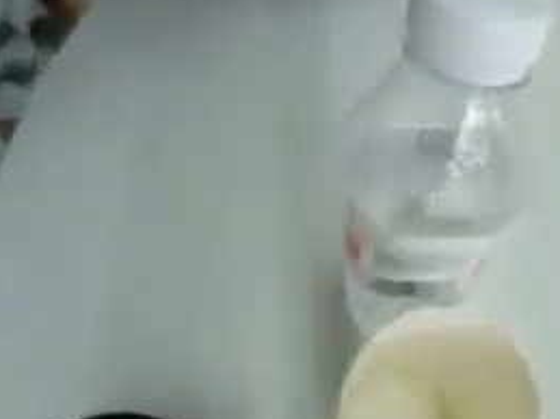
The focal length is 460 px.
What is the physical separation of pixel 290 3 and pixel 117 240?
26.9 cm

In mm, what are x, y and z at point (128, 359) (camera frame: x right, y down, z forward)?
(-83, 77, 228)

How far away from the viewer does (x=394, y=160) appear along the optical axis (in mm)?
121

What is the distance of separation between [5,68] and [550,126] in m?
0.791

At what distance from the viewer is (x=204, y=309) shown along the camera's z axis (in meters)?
0.240

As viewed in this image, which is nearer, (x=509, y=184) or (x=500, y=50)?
(x=500, y=50)

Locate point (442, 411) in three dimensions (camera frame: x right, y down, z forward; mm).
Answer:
(77, 95, 194)

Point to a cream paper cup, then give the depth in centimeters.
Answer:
(440, 413), 19.4 centimeters

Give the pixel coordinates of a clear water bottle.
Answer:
(448, 186)

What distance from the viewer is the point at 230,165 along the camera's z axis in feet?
0.962

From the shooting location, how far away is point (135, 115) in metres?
0.333

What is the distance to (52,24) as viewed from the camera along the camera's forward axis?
789 millimetres

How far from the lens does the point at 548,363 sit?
0.202 metres

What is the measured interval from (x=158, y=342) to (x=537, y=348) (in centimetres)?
20.4

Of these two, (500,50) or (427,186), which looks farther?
(427,186)

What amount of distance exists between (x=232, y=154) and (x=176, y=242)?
71mm

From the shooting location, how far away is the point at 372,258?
0.485ft

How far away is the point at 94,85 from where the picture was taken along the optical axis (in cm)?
36.4

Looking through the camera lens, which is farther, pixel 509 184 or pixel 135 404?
pixel 135 404
